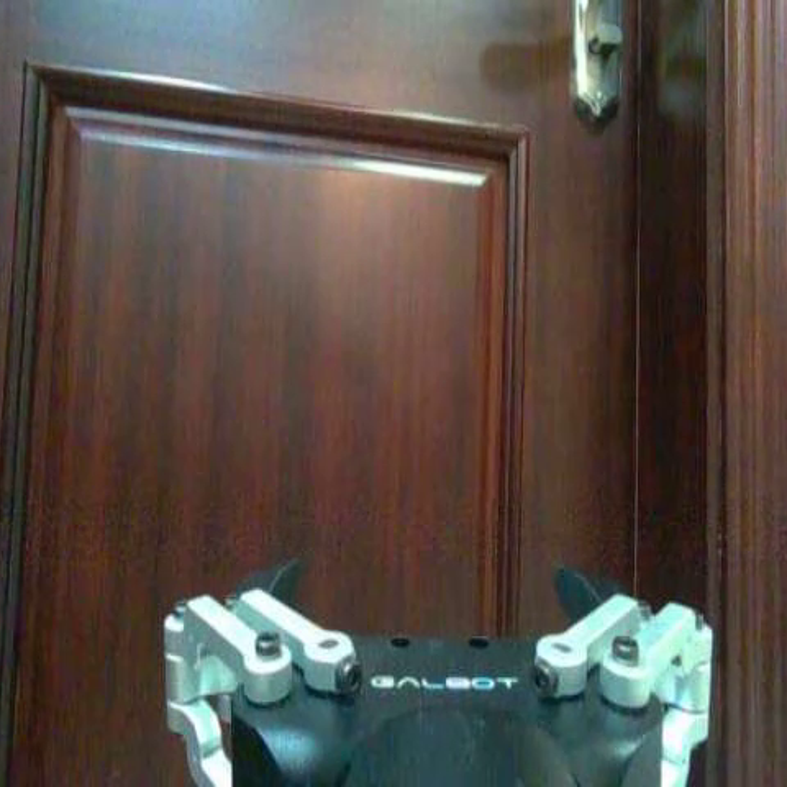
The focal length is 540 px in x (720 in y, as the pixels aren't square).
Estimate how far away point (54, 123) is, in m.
0.461
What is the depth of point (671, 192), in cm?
48.8
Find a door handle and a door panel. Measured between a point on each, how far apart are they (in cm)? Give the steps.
Door handle: pixel (594, 59), depth ≈ 52.9 cm
Door panel: pixel (264, 377), depth ≈ 48.2 cm
Offset across the image ≈ 39.5 cm
Depth offset = 52.9 − 48.2 = 4.7 cm
Straight-line distance = √(offset across the image² + depth offset²) = √(39.5² + 4.7²) = 39.8 cm
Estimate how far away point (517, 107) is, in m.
0.527
